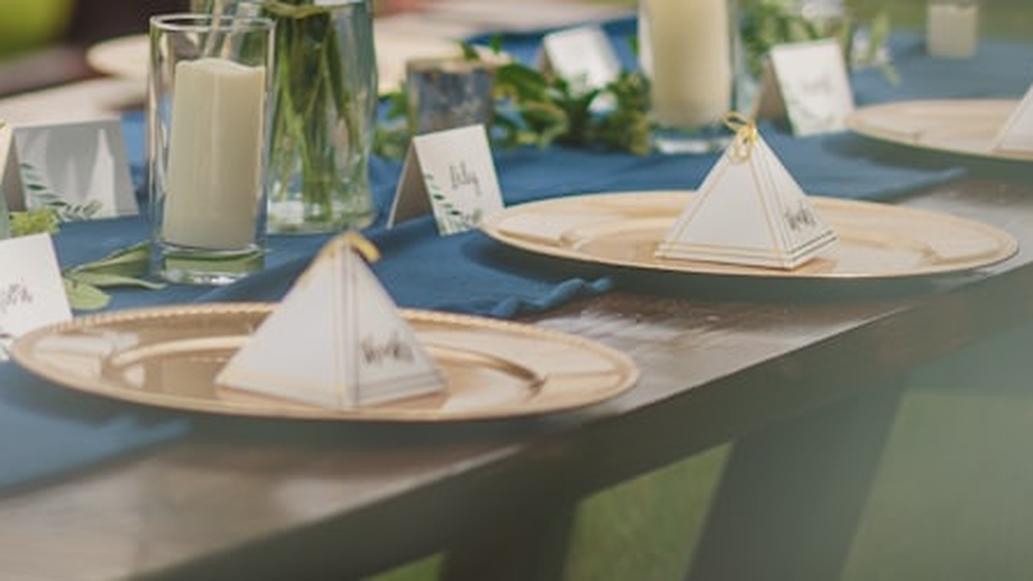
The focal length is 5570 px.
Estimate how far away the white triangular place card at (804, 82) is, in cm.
461.7
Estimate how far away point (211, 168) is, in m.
3.516
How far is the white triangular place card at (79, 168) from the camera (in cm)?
389.6
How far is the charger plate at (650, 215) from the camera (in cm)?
369.5
